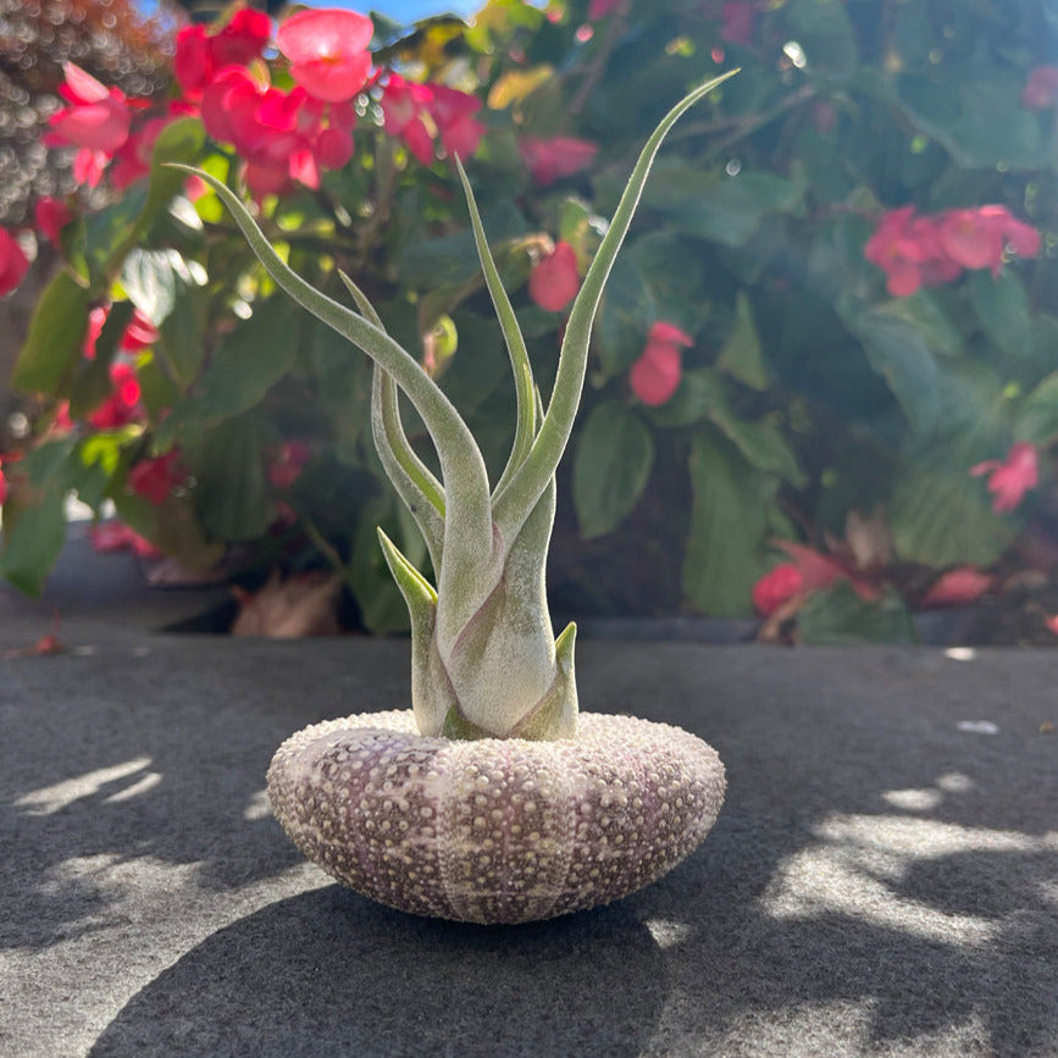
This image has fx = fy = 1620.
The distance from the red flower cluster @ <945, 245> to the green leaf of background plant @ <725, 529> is 6.1 inches.
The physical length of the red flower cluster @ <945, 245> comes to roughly 3.0 inches.
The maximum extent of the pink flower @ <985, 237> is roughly 1.7 inches.
